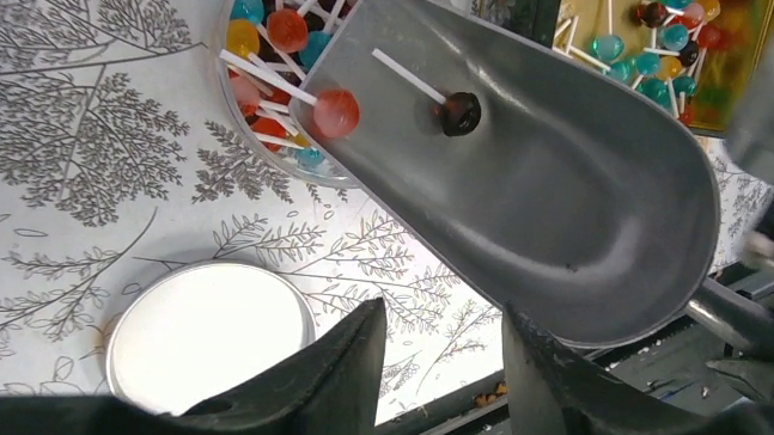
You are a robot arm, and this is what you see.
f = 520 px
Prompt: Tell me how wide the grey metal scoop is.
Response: 7.9 cm

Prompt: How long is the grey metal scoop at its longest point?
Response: 14.5 cm

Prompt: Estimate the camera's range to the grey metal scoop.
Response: 19.1 cm

